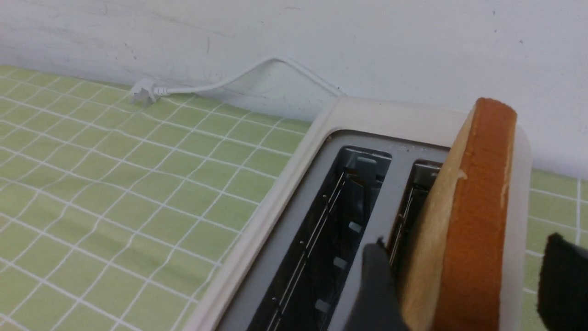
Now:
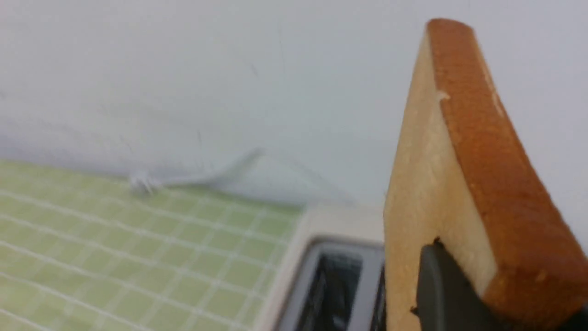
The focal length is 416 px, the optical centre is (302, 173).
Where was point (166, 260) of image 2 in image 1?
[167, 170]
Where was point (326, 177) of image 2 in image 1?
[347, 90]
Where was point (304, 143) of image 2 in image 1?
[325, 49]
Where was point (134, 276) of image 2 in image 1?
[133, 184]
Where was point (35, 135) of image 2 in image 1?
[35, 37]
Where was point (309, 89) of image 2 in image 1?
out of view
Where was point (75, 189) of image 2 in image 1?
[75, 95]
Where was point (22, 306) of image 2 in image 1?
[15, 207]
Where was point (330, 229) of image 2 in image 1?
[353, 120]
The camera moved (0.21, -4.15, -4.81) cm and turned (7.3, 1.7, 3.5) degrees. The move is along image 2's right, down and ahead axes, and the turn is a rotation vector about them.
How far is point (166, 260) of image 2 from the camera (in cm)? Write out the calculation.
Match in image 1: (167, 170)
Lens distortion: small
Without the rotation = (167, 170) rotated by (-7.3, -1.7, -3.5) degrees = (154, 232)
Shift in y = 232 - 260 = -28 px
Pixels from centre = 232 - 173 = 59 px
Depth = (focal length · move down - pixels from centre · move ahead) / shift = (416 · (-4.15) - 59 · (-4.81)) / (-28) = (-1726.4 - (-283.79)) / (-28) = -1442.61 / (-28) = 51.5 cm
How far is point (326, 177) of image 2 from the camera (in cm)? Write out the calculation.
Match in image 1: (347, 90)
Lens distortion: small
Without the rotation = (347, 90) rotated by (-7.3, -1.7, -3.5) degrees = (330, 142)
Shift in y = 142 - 177 = -35 px
Pixels from centre = 142 - 173 = -31 px
Depth = (focal length · move down - pixels from centre · move ahead) / shift = (416 · (-4.15) - (-31) · (-4.81)) / (-35) = (-1726.4 - 149.11) / (-35) = -1875.51 / (-35) = 53.6 cm
